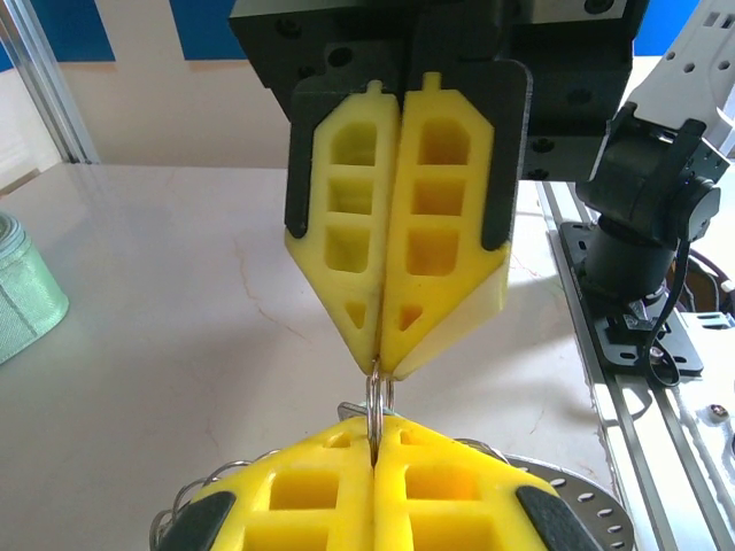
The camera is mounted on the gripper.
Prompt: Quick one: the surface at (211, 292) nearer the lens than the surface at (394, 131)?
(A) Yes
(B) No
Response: B

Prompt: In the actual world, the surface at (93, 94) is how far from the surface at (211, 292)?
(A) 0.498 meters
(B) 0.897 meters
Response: A

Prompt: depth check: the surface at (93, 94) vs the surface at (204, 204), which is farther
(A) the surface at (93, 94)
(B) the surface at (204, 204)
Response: A

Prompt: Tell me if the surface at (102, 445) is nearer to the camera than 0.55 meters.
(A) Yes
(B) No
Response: A

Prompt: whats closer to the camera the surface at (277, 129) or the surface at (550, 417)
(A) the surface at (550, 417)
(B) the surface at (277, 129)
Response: A

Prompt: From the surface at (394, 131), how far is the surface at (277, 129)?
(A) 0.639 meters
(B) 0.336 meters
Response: A

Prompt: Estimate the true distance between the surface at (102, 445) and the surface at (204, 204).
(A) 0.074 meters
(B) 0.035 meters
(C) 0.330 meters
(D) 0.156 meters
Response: C

